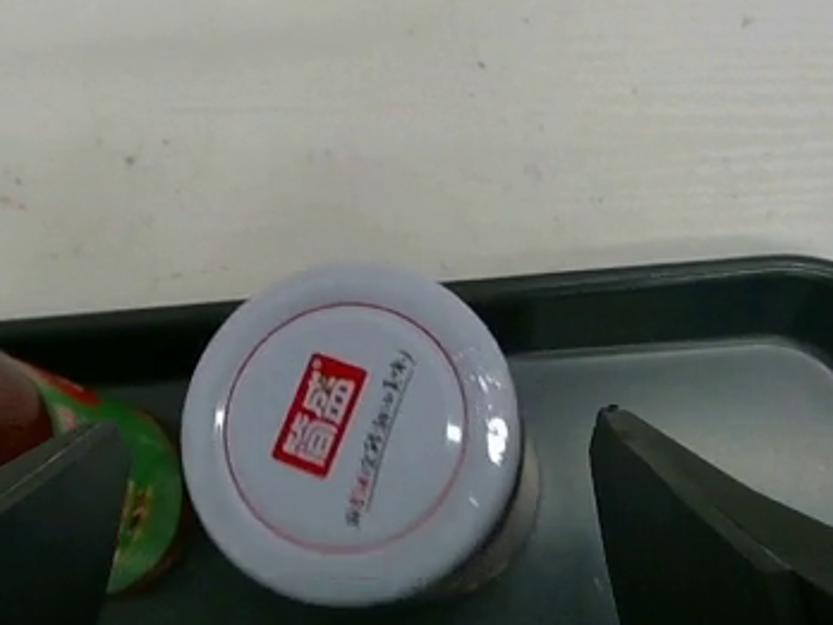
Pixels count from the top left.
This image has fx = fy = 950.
The real width of the pale lid is roughly 0.060 m.
The pale lid appears at a camera distance of 0.166 m.
